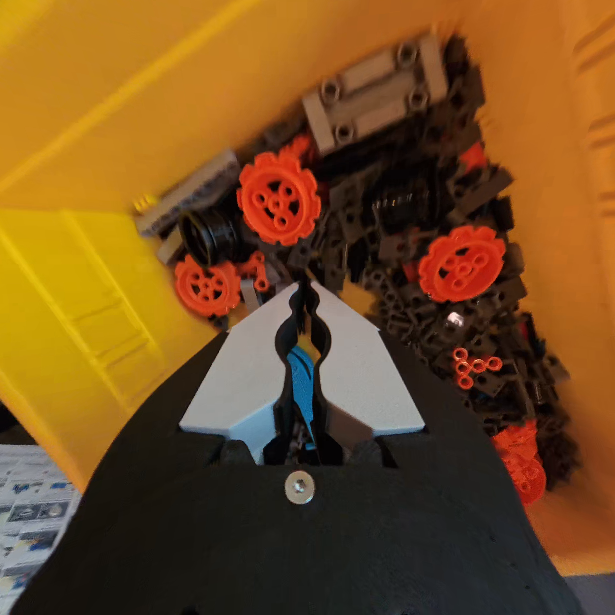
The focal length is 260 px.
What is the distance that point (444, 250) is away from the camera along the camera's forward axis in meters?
0.122

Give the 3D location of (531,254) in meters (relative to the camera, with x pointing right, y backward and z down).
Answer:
(0.109, -0.126, -0.026)

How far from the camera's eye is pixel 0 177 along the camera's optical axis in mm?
83

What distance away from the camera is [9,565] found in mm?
670

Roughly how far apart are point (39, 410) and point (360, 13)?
0.550ft

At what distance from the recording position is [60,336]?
0.327ft

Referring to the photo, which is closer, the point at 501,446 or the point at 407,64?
the point at 407,64

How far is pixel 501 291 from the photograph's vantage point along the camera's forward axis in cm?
12.9

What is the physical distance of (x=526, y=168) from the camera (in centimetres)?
10.8

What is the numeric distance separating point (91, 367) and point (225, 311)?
0.224 feet

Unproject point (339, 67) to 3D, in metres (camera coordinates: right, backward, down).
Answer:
(0.013, -0.102, -0.095)

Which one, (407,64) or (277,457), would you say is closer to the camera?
(407,64)

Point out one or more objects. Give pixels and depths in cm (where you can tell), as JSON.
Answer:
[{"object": "black ring-shaped tyre", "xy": [208, 234]}, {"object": "printed sheet", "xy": [30, 492], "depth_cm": 78.7}, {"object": "yellow bin", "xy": [100, 299], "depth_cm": 11.7}]

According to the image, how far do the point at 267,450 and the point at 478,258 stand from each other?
0.170m

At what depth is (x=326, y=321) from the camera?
0.333ft

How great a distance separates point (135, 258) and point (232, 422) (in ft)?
0.393

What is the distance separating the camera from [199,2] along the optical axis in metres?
0.061

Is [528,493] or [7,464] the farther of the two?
[7,464]
